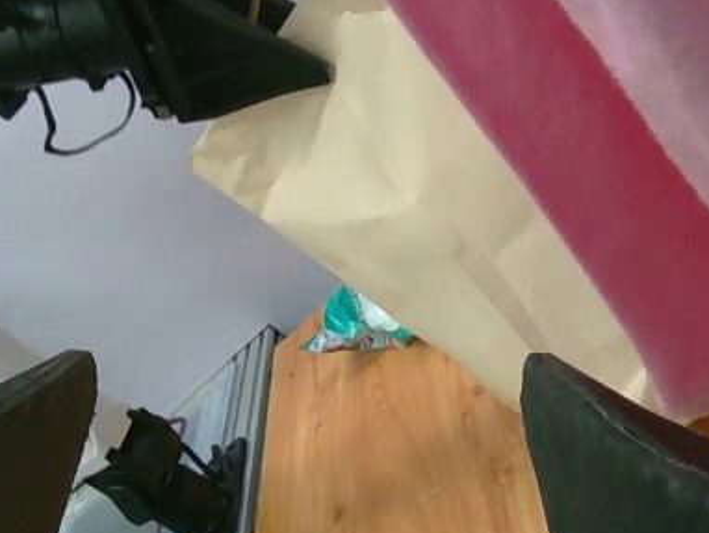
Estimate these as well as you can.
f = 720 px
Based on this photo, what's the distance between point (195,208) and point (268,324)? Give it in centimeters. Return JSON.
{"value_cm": 19.7}

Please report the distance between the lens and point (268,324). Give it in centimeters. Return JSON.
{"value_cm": 100.9}

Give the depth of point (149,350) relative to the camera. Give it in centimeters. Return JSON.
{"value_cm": 102.9}

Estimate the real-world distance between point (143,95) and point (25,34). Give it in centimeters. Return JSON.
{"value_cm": 7.1}

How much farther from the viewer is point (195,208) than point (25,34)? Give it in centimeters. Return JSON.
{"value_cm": 53.4}

